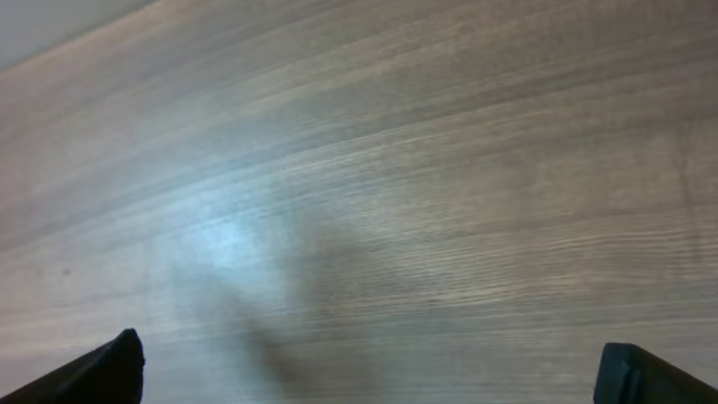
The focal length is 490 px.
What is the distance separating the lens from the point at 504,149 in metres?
0.372

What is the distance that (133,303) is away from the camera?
1.650 ft

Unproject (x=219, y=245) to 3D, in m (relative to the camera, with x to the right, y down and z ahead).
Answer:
(-0.133, 0.041, 0.469)

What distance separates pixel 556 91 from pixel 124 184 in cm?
44.9

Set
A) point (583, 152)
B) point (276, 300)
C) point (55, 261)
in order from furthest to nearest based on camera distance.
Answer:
point (55, 261) > point (276, 300) > point (583, 152)

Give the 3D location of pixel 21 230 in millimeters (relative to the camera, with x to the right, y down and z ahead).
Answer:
(-408, 34, 597)

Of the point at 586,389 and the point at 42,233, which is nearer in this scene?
the point at 586,389

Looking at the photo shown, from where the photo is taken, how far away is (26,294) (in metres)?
0.573

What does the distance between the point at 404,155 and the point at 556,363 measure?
19.4 centimetres

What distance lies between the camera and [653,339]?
1.022 ft

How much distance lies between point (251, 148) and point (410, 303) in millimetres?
216

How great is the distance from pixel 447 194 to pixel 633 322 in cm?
15.8

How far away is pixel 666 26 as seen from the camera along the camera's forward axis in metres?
0.336

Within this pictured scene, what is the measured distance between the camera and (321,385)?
404mm

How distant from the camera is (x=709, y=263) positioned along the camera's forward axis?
1.000 ft

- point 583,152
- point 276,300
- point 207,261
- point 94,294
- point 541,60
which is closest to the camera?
point 583,152

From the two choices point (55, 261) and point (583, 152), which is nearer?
point (583, 152)

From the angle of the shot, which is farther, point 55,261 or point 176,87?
point 55,261

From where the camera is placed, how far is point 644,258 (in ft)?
1.053

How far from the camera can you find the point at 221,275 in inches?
18.22

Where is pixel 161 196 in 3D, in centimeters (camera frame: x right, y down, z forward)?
(-20.5, -0.7, 51.1)

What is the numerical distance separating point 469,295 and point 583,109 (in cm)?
16.3

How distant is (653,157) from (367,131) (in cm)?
22.2
